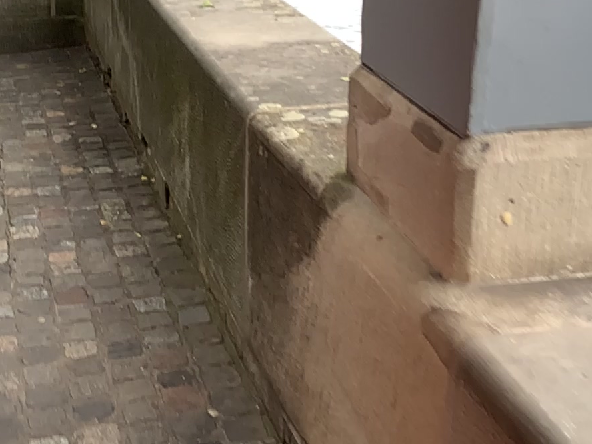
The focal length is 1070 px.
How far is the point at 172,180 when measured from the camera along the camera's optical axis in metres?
3.48

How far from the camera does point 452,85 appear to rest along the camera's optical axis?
1569 mm

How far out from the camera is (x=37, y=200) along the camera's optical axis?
376cm

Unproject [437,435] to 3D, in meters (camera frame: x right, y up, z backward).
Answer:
(0.19, -0.29, -1.53)

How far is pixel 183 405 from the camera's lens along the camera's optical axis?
2527 mm

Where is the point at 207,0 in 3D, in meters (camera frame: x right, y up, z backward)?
(-0.29, 0.74, -3.51)

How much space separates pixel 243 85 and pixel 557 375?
138cm

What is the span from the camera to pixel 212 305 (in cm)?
296

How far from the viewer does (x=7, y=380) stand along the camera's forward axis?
2591 mm

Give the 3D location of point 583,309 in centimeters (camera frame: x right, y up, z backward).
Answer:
(39, -12, -155)

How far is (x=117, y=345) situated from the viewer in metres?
2.78

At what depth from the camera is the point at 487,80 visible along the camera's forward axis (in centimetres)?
151

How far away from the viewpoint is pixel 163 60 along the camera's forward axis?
3.49 metres
